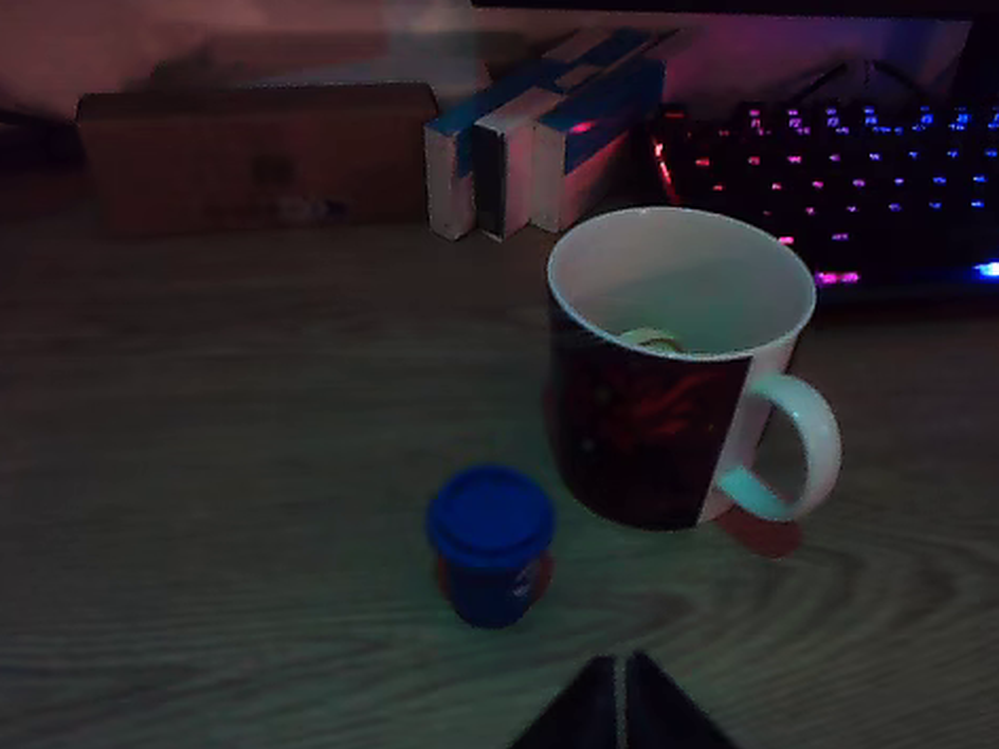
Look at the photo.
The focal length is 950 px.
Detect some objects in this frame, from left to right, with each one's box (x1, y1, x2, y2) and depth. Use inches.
1. brown box: [76, 85, 436, 235], 15.9 in
2. blue bottle cap: [428, 465, 555, 571], 10.6 in
3. blue and white box: [531, 36, 686, 233], 17.1 in
4. black and white mug: [548, 207, 840, 529], 13.5 in

